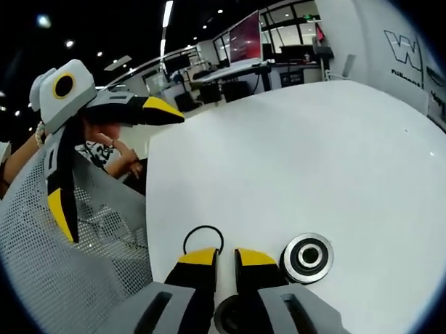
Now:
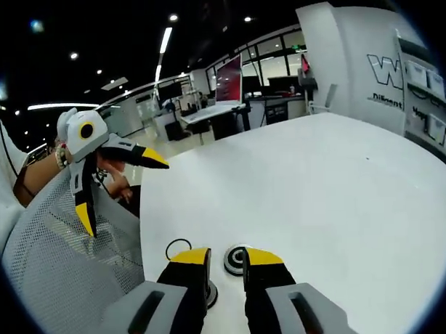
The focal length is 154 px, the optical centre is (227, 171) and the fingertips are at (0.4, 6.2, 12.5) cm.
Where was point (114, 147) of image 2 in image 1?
[103, 103]
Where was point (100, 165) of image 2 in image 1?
[89, 136]
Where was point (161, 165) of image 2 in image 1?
[172, 118]
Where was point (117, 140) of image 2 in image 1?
[107, 95]
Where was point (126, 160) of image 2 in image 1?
[121, 120]
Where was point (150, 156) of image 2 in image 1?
[154, 106]
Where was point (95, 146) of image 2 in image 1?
[77, 107]
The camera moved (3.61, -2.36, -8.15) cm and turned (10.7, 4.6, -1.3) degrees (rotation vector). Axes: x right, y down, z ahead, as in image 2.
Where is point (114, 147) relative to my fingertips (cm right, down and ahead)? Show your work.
Match in image 1: (103, 103)
Lens distortion: too large to triangulate
Depth by eye ≈ 20.0 cm
Right of the camera ≈ -18.4 cm
Down from the camera ≈ -3.9 cm
From the fingertips = (right, down, depth) − fingertips = (-18.4, -3.9, 20.0) − (0.4, 6.2, 12.5) = (-18.8, -10.1, 7.5) cm
Between the fingers? no
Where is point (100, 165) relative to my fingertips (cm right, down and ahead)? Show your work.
Match in image 1: (89, 136)
Lens distortion: too large to triangulate
Depth by eye ≈ 21.2 cm
Right of the camera ≈ -23.2 cm
Down from the camera ≈ -1.1 cm
From the fingertips = (right, down, depth) − fingertips = (-23.2, -1.1, 21.2) − (0.4, 6.2, 12.5) = (-23.6, -7.3, 8.7) cm
Between the fingers? no
